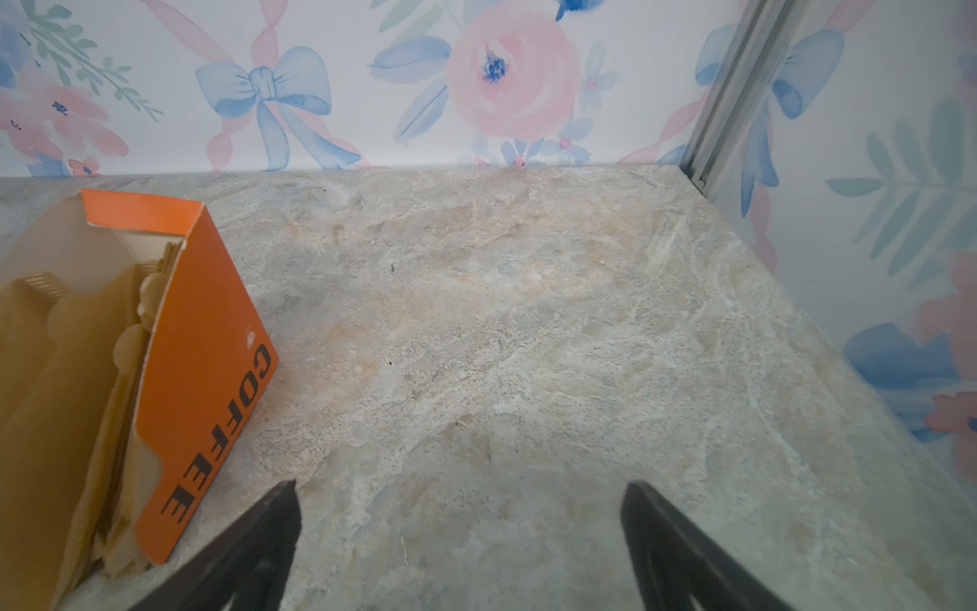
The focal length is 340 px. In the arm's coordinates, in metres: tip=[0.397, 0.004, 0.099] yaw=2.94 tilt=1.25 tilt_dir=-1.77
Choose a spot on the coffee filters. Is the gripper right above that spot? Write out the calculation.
Coffee filters: pixel (64, 370)
Where the gripper would land: (462, 568)
Gap right in the picture ≈ -0.146 m
Gap up in the picture ≈ 0.045 m
Picture right, in the arm's axes = (cos(yaw), sin(yaw)) = (cos(2.94), sin(2.94)) = (-0.980, 0.200)
Picture up, in the arm's axes = (-sin(yaw), cos(yaw)) = (-0.200, -0.980)
Move = gap right · picture right + gap up · picture up = -0.146 · (-0.980, 0.200) + 0.045 · (-0.200, -0.980) = (0.134, -0.073) m
Goal = tip + move = (0.397, 0.004) + (0.134, -0.073) = (0.531, -0.069) m
Length of the move = √(0.134² + (-0.073)²) = 0.153 m
Lined up (within 0.02 m)? 0.153 ≥ 0.02, so no
